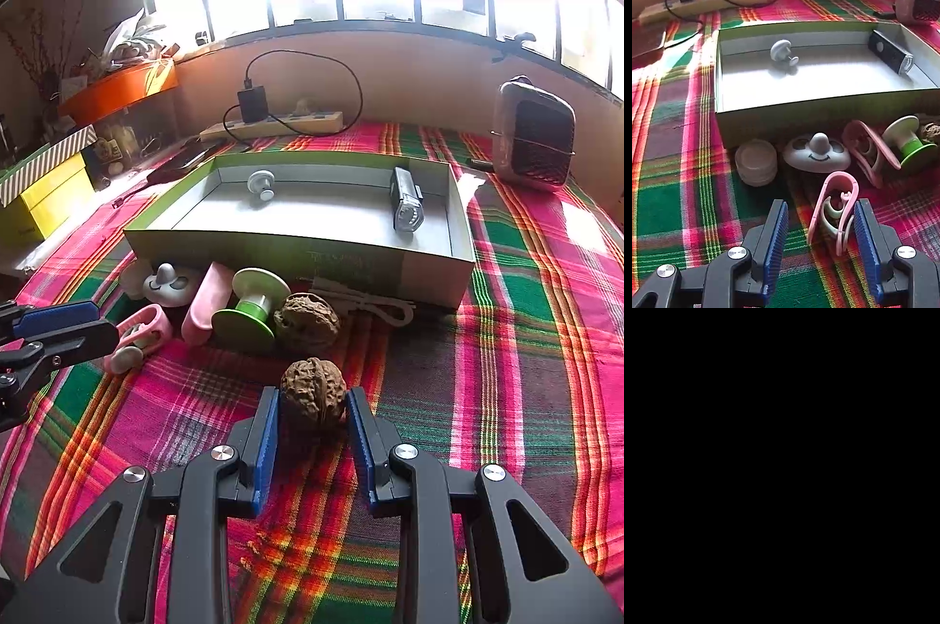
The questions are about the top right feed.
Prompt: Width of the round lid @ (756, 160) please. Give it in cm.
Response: 2.7

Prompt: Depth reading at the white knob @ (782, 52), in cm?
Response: 24.1

